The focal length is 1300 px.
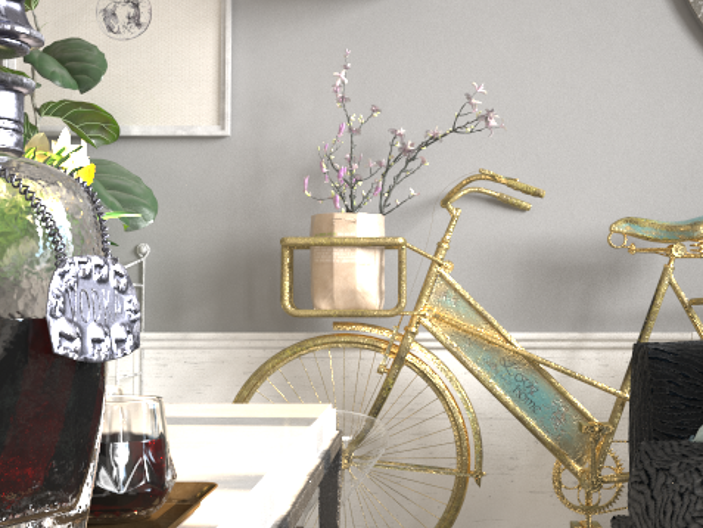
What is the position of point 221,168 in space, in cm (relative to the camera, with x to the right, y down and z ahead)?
(-33, -24, 333)

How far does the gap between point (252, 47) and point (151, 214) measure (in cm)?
56

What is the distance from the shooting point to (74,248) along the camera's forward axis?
2.42ft

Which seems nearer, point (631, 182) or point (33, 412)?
point (33, 412)

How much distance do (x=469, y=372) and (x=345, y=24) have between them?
941 mm

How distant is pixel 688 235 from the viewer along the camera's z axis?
298 cm

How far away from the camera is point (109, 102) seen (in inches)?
131

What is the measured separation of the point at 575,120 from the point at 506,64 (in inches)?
9.0

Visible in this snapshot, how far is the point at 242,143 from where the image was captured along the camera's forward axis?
3.33m

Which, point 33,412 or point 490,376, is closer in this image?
point 33,412

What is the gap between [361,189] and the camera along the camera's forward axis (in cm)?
331

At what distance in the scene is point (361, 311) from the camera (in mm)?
3047

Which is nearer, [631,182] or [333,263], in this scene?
[333,263]

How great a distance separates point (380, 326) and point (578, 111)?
2.51 feet

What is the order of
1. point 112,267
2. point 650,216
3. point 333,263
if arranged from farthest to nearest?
point 650,216 > point 333,263 > point 112,267

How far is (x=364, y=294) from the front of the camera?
3054mm

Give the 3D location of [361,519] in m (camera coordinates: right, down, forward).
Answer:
(0.03, 0.64, 3.28)

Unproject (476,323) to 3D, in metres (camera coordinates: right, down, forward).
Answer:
(0.30, 0.14, 3.09)

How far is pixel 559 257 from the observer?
328 cm

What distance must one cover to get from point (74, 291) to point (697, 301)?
2480mm

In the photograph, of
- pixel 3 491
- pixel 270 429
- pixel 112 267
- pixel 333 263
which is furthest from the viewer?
pixel 333 263

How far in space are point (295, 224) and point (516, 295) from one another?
588 millimetres

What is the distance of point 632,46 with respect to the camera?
329 centimetres
